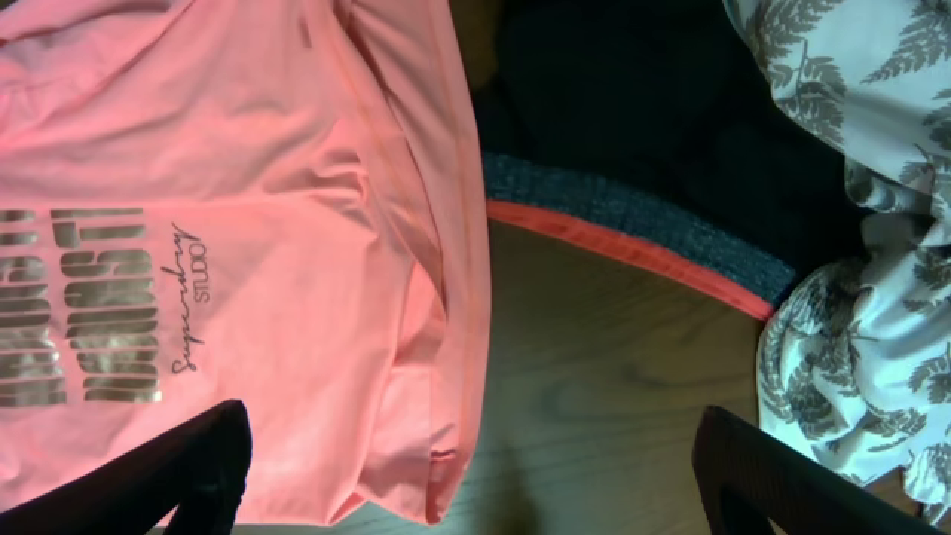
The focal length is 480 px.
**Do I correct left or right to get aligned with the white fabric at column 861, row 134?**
Right

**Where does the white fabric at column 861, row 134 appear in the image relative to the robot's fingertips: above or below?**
Above

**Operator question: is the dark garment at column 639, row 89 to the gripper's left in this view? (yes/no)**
No

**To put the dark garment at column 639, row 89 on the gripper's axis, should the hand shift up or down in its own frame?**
Up

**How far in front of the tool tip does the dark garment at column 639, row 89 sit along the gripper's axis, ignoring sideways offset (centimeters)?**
28.8 centimeters

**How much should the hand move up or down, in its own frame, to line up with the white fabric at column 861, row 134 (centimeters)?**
2.7 centimeters up

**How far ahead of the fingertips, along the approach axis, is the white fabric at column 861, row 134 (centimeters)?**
20.0 centimeters

